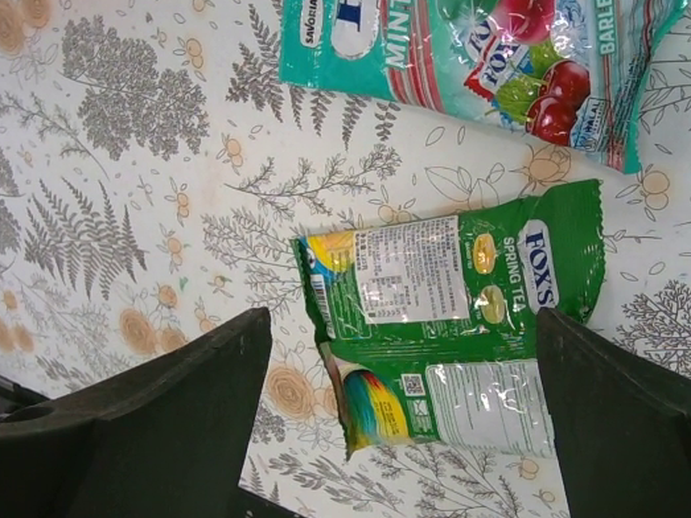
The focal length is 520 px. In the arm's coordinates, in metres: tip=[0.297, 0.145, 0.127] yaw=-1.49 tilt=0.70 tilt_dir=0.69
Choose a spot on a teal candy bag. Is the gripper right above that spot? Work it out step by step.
Teal candy bag: at (485, 9)
Where the gripper would land: (498, 236)
Error right in the picture ≈ -0.008 m
Error up in the picture ≈ 0.092 m
Picture right, in the arm's axes = (cos(yaw), sin(yaw)) = (cos(-1.49), sin(-1.49)) = (0.081, -0.997)
Picture up, in the arm's axes = (-sin(yaw), cos(yaw)) = (0.997, 0.081)
Move = error right × picture right + error up × picture up = -0.008 × (0.081, -0.997) + 0.092 × (0.997, 0.081) = (0.091, 0.015) m
New position = tip + move = (0.297, 0.145) + (0.091, 0.015) = (0.388, 0.160) m
Length of the move = √(0.091² + 0.015²) = 0.092 m
Lined up (within 0.02 m)? 0.092 ≥ 0.02, so no
